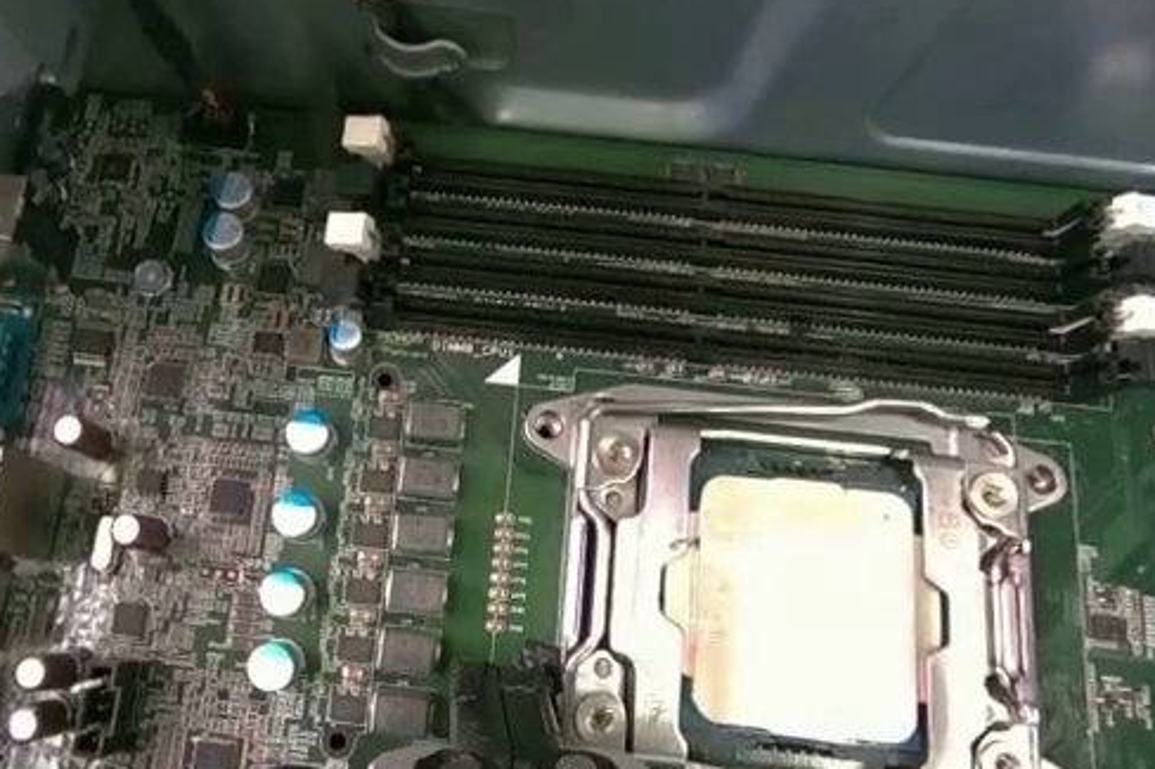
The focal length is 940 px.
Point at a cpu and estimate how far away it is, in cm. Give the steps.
Position in the image: (801, 592)
Edges: (788, 736), (793, 478)
Span in the image = √((793 − 788)² + (736 − 478)²) = 258 px
True span ≈ 4.4 cm
Distance = focal length × true span / span in the image = 940 × 4.4 / 258 = 16.0 cm
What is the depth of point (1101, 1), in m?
0.146
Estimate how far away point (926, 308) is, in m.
0.186
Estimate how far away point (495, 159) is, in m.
0.199
